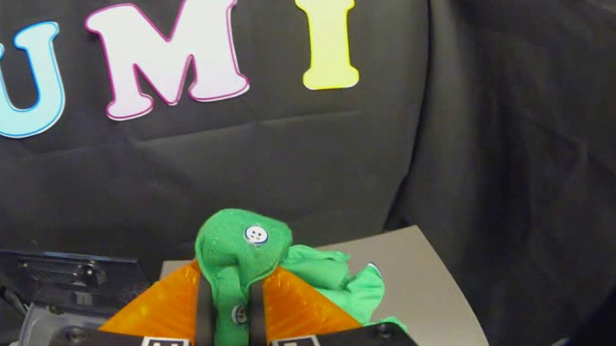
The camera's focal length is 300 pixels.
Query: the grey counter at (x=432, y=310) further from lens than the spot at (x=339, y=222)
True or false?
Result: False
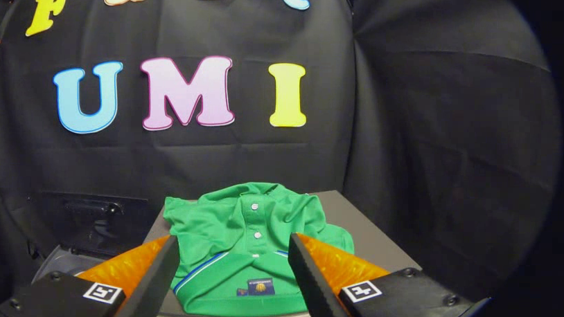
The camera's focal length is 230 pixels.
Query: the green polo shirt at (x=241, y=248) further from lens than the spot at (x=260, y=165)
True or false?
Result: False
